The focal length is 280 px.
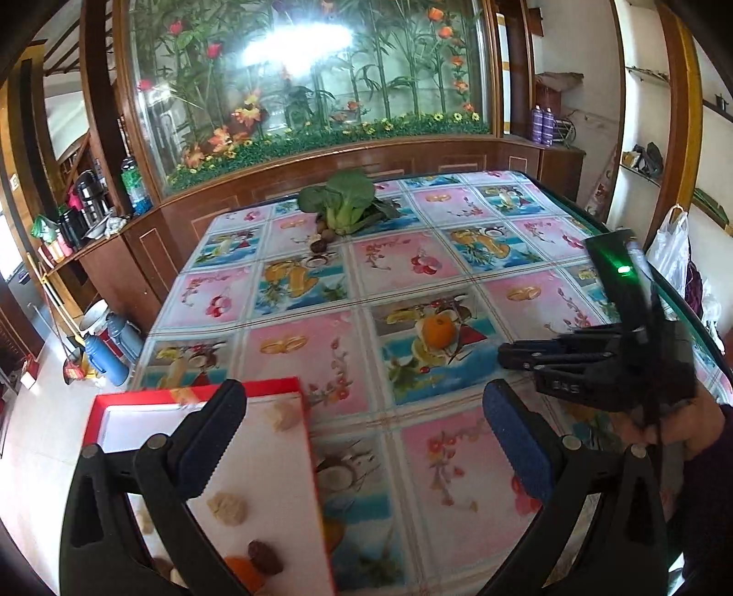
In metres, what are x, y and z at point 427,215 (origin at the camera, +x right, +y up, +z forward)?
(0.113, 0.152, 0.470)

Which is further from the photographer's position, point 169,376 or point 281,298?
point 281,298

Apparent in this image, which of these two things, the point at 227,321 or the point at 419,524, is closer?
the point at 419,524

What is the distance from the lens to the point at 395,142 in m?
1.115

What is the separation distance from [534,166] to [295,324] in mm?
1482

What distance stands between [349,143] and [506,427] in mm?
1292

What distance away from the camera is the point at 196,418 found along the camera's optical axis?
75 millimetres

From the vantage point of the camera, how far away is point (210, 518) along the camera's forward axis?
144 millimetres

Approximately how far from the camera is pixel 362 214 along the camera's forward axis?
436 millimetres

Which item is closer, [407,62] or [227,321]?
[227,321]

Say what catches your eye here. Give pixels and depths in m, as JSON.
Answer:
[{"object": "tray", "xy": [194, 397], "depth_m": 0.213}, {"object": "leafy green vegetable", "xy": [345, 202], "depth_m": 0.412}]

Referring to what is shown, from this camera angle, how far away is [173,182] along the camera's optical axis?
1041 mm

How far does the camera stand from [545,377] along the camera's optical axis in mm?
159

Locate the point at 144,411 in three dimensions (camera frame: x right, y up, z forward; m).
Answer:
(-0.227, -0.113, 0.211)

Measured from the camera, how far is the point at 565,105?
102.9 centimetres

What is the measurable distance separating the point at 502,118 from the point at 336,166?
91.5 cm

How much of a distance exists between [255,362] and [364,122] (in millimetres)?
1220

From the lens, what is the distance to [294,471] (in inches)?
7.13
